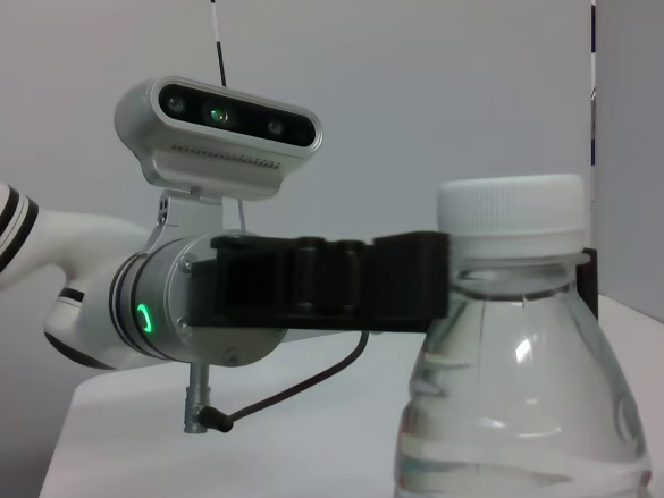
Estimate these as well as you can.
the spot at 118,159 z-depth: 27.8 inches
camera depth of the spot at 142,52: 26.9 inches
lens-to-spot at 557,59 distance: 30.0 inches
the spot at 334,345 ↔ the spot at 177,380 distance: 6.7 inches
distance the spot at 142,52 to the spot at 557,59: 17.4 inches
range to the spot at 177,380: 27.6 inches
